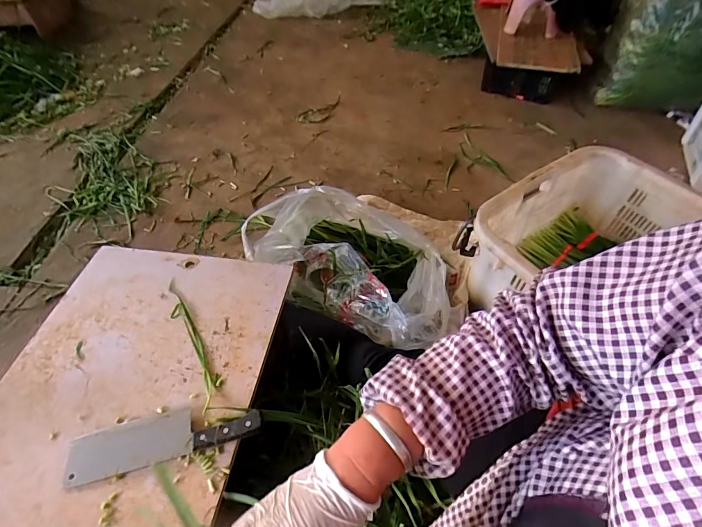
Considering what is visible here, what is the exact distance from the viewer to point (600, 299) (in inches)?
12.40

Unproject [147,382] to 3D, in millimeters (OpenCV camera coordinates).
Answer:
(-326, 190, 624)

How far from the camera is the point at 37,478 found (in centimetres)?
53.8

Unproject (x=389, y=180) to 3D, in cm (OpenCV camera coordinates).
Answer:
(15.8, -34.1, 160.6)

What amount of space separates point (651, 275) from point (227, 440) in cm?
52.7

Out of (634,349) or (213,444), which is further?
(213,444)

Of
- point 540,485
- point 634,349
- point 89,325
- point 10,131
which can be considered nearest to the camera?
point 634,349

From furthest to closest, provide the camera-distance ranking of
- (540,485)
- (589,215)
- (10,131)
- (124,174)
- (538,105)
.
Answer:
1. (538,105)
2. (10,131)
3. (124,174)
4. (589,215)
5. (540,485)

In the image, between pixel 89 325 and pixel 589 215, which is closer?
pixel 89 325

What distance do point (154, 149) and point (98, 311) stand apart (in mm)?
1231

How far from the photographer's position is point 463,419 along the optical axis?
344 mm

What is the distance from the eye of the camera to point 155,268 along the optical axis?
0.78 metres

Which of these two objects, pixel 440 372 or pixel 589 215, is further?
pixel 589 215

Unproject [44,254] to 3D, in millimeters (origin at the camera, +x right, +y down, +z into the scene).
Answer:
(-1031, -32, 1313)

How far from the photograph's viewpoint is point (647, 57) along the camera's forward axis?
1.80 meters

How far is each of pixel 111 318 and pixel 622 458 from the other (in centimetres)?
76.5

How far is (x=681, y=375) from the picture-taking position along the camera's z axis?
22.8cm

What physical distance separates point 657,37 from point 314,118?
5.328 ft

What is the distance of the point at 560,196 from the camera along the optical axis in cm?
105.3

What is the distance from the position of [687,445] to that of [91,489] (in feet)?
2.12

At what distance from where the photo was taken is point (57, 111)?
1985 millimetres

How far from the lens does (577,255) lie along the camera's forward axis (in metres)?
1.06

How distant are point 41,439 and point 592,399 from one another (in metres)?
0.72
